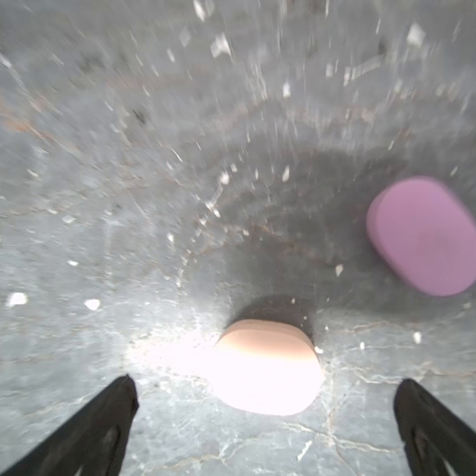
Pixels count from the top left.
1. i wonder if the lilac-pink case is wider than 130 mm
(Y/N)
N
